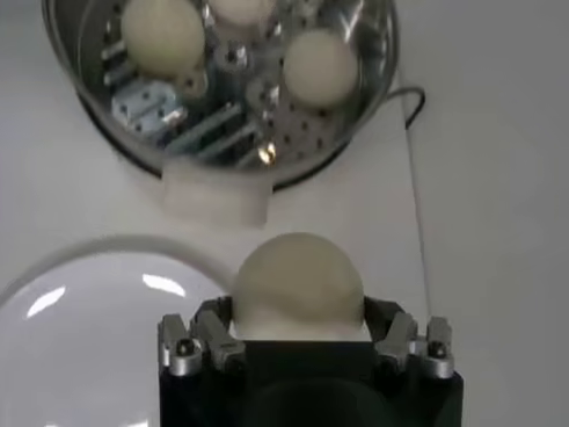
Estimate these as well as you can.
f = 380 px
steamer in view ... True
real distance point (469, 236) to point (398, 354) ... 0.353 m
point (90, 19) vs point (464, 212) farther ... Point (464, 212)
